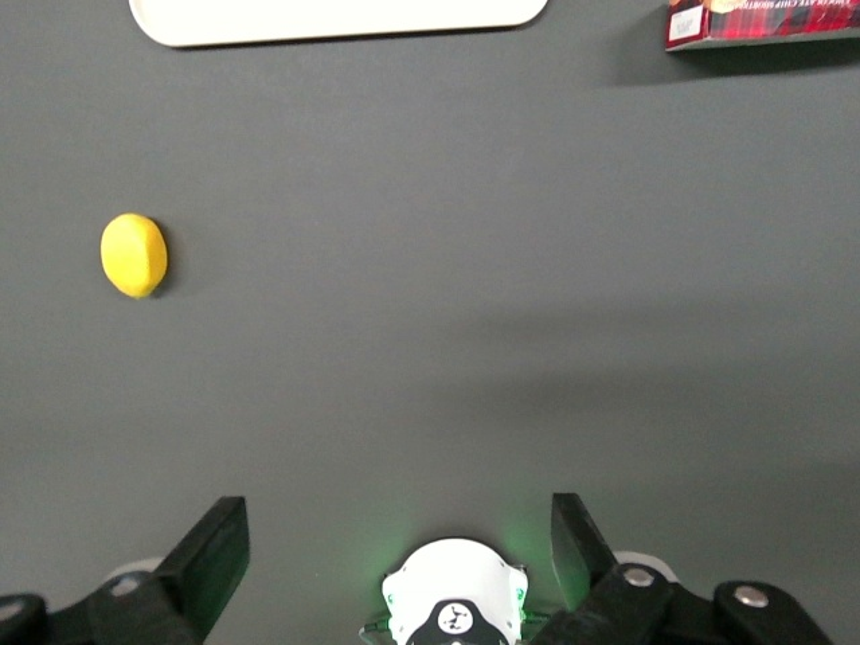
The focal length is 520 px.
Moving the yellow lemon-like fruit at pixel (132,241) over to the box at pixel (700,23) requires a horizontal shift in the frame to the right.
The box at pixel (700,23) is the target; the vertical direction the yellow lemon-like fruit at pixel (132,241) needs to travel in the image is up.
